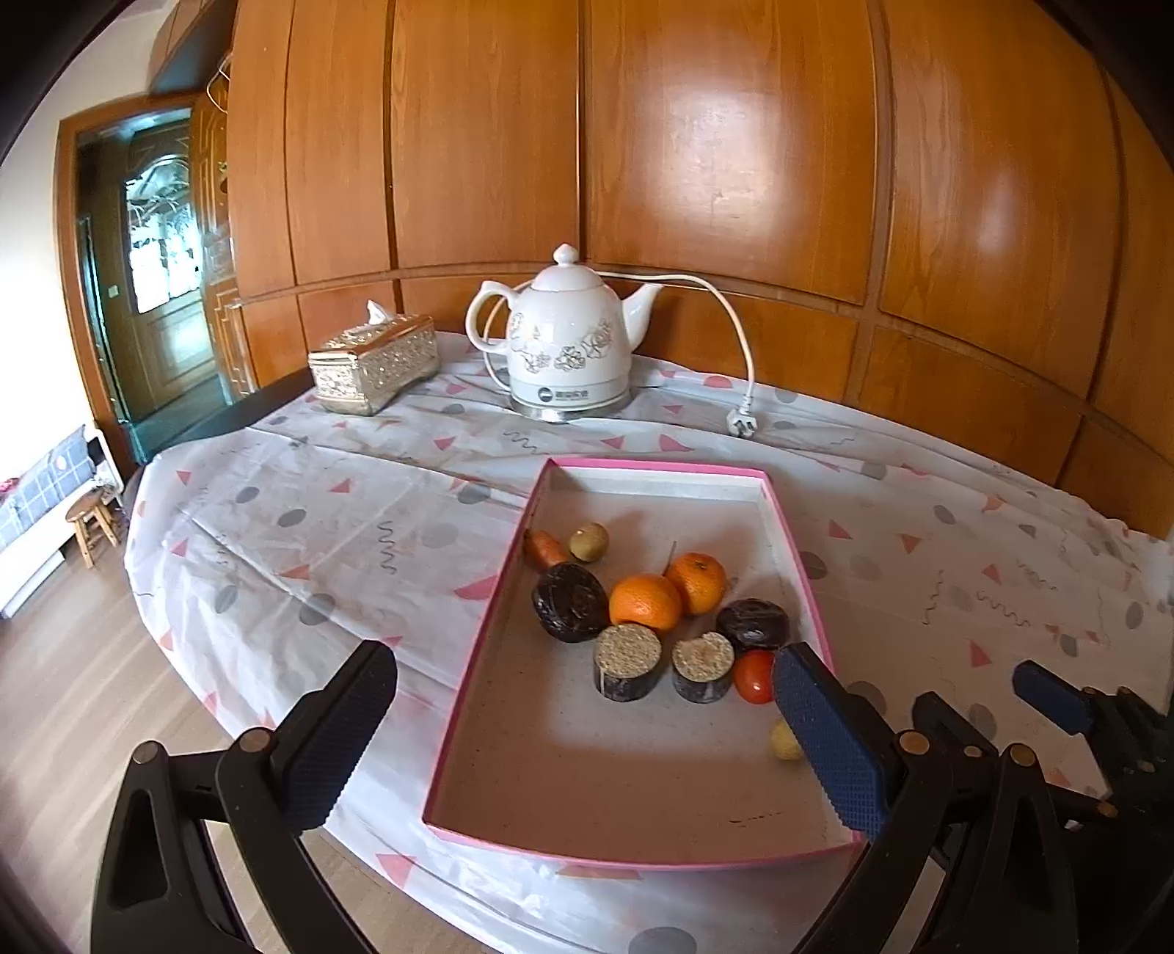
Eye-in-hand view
the big orange at pixel (646, 597) max extent ... 4.0 cm
the big orange at pixel (646, 597) width (real) ... 2.8 cm
deeper of the big orange at pixel (646, 597) and the small yellow fruit at pixel (588, 541) ... the small yellow fruit
the small red tomato depth ... 21.1 cm
distance from the tray at pixel (548, 770) to the small red tomato at pixel (752, 671) ... 11.4 cm
